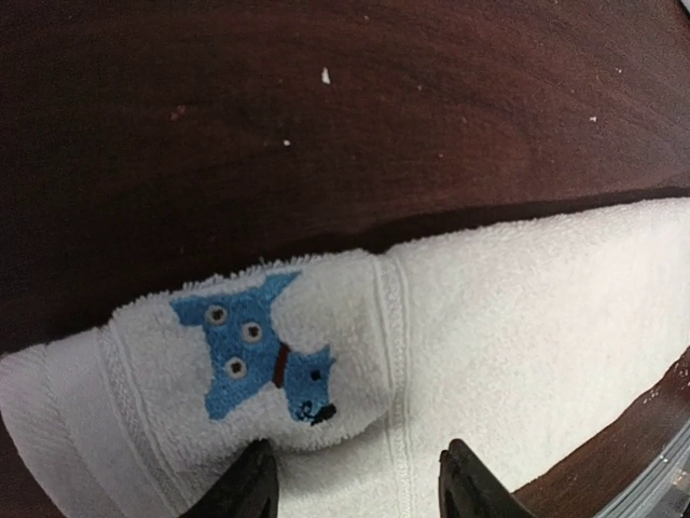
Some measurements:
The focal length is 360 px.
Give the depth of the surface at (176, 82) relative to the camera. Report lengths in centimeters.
Approx. 7.4 cm
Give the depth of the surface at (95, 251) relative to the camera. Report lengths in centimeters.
Approx. 7.4 cm
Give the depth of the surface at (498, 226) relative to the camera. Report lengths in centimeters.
Approx. 11.1 cm
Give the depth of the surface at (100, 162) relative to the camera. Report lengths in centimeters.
Approx. 7.1 cm
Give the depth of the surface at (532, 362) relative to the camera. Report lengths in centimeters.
Approx. 12.2 cm
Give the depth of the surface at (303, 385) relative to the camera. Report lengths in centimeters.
Approx. 8.9 cm
